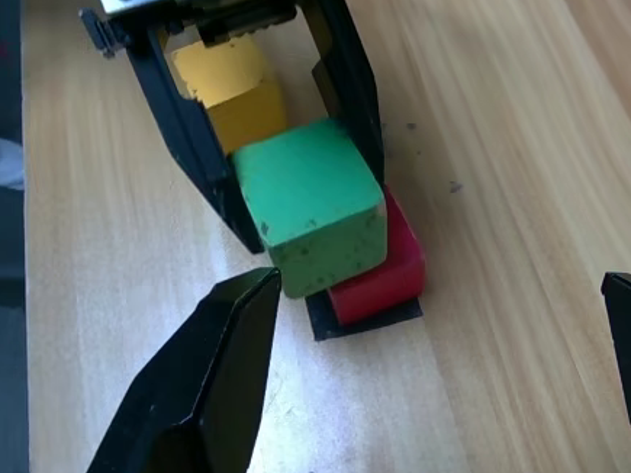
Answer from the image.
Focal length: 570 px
> For my lab report, what is the width of the green block at (x=312, y=196)?
A. 4.2 cm
B. 1.9 cm
C. 20.4 cm
D. 9.3 cm
A. 4.2 cm
> what is distance of the yellow block at (x=229, y=77) to the camera
A. 19.2 cm
B. 54.2 cm
C. 27.1 cm
D. 38.4 cm
C. 27.1 cm
> How far is the green block at (x=312, y=196) from where the picture was taken?
A. 19.0 cm
B. 10.8 cm
A. 19.0 cm
> In this picture, how far from the camera is the red block at (x=393, y=283)?
A. 23.7 cm
B. 13.2 cm
A. 23.7 cm
